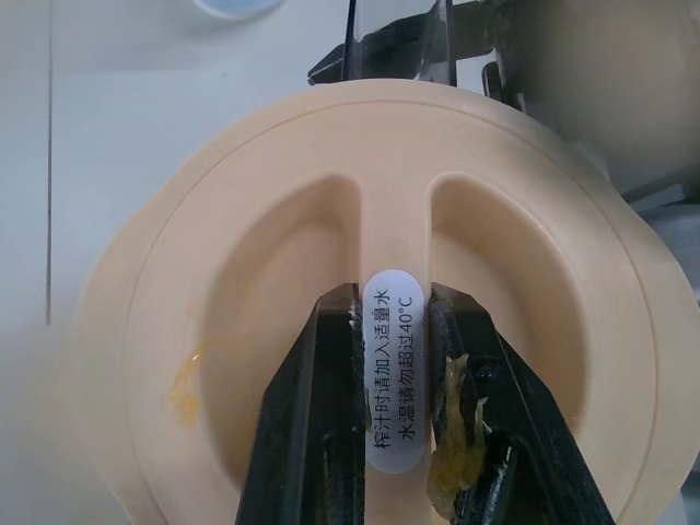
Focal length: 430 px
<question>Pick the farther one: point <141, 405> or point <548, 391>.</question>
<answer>Point <141, 405>.</answer>
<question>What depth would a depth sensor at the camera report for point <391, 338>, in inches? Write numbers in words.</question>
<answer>Four inches.</answer>
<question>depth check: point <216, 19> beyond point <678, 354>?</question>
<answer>Yes.</answer>
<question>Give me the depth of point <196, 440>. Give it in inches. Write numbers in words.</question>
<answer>Four inches.</answer>
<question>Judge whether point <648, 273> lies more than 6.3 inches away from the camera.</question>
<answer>No.</answer>
